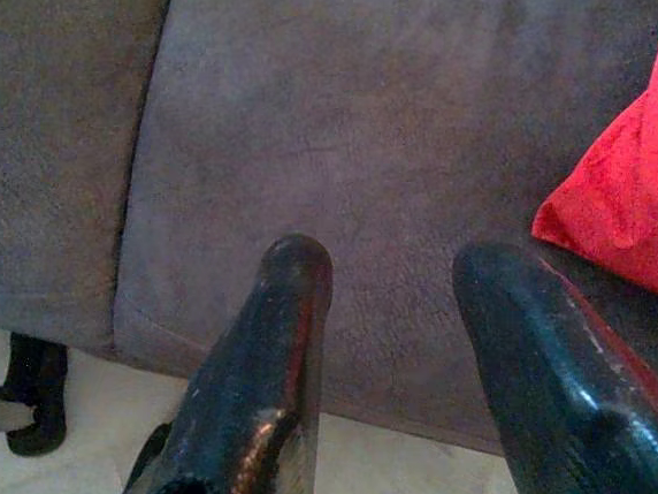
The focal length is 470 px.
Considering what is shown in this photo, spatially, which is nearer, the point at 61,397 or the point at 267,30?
the point at 267,30

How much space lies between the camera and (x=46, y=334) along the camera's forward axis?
0.306m

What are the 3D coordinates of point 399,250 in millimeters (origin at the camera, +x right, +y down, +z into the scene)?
(37, 2, 242)

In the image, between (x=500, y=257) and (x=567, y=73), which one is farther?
(x=567, y=73)

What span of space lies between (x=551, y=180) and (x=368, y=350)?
0.132 meters

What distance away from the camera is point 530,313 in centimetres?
6.8

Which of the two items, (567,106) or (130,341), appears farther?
(130,341)

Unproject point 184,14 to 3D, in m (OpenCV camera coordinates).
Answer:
(-0.080, -0.128, 0.250)

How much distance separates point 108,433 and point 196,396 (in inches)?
28.27

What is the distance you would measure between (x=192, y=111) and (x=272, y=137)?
1.88 inches

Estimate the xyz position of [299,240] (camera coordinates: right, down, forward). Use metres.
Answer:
(-0.006, -0.001, 0.098)

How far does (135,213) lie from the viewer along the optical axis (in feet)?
0.869

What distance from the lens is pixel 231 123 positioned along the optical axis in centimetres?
24.8

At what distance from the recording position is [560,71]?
0.228 meters

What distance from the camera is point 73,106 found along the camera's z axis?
25.2 cm

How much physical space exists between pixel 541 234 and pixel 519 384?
18.7cm

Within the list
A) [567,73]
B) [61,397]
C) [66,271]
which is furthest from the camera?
[61,397]

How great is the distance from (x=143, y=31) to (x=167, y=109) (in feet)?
0.153

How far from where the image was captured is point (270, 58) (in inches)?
9.55

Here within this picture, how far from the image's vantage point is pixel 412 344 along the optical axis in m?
0.253

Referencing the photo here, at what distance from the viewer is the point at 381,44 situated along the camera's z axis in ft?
0.768

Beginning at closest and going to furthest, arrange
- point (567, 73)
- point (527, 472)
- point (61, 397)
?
point (527, 472) → point (567, 73) → point (61, 397)

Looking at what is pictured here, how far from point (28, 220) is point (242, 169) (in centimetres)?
12.6
